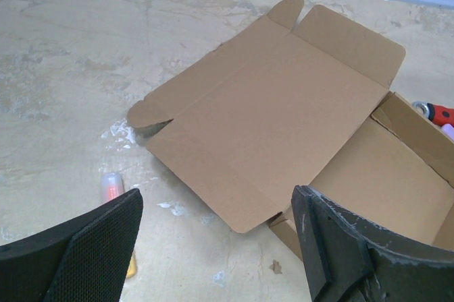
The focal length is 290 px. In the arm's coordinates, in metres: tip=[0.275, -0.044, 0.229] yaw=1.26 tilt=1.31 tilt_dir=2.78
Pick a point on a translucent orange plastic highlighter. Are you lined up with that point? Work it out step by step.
Translucent orange plastic highlighter: pixel (110, 182)
Where the gripper would land if lowered vertically: (196, 244)
Gap right in the picture ~ -0.105 m
Gap up in the picture ~ 0.065 m
Picture right, in the arm's axes = (cos(yaw), sin(yaw)) = (cos(1.26), sin(1.26)) = (0.306, 0.952)
Picture up, in the arm's axes = (-sin(yaw), cos(yaw)) = (-0.952, 0.306)
Move = gap right * picture right + gap up * picture up = -0.105 * (0.306, 0.952) + 0.065 * (-0.952, 0.306) = (-0.094, -0.080) m
Target = tip + move = (0.275, -0.044) + (-0.094, -0.080) = (0.181, -0.124) m
Distance to move = sqrt((-0.094)**2 + (-0.080)**2) = 0.123 m
Lined up (within 0.02 m)? 0.123 >= 0.02, so no
